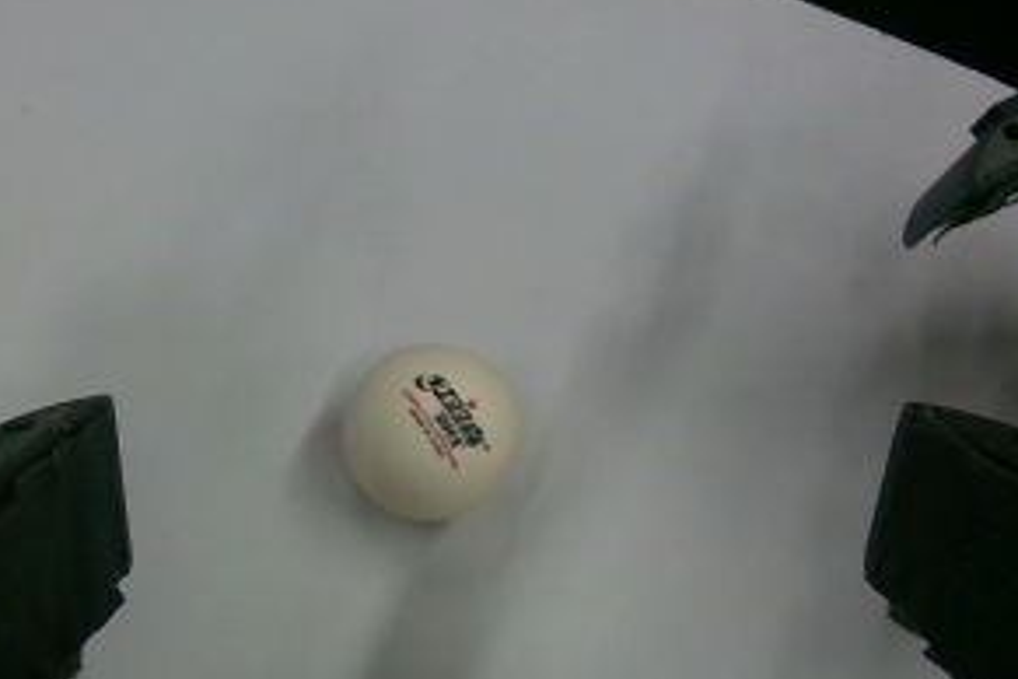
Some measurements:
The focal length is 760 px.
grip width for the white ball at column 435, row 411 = 3.7 cm
